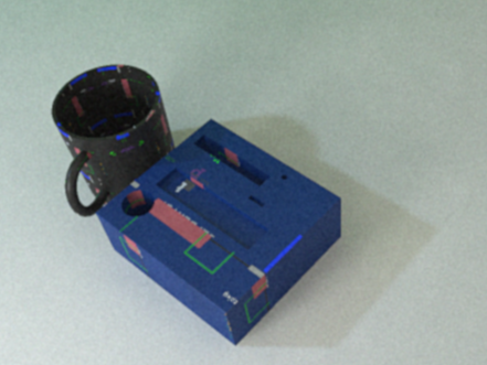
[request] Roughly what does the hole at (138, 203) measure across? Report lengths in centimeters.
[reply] 2.9
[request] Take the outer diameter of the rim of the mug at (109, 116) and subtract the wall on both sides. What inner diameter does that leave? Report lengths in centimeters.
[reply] 8.9
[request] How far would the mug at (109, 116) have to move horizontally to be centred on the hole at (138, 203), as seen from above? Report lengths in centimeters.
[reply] 9.1
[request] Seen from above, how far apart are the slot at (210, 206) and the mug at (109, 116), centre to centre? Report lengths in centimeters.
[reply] 13.1
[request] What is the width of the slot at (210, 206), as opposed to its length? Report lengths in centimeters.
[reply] 2.5
